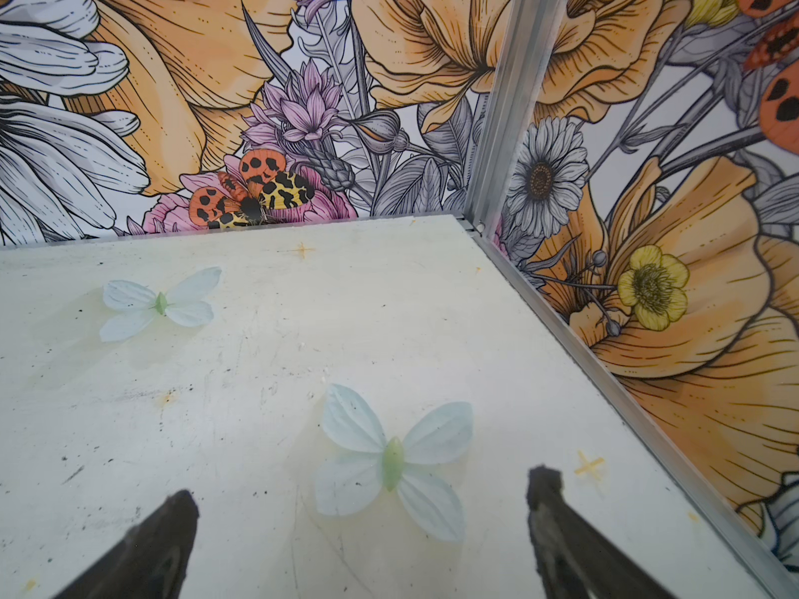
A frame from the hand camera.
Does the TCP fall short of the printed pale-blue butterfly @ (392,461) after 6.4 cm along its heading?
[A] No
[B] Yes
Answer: B
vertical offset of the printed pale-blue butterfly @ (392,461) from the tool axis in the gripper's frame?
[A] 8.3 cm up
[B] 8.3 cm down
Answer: B
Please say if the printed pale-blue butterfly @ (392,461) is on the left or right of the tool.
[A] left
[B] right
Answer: B
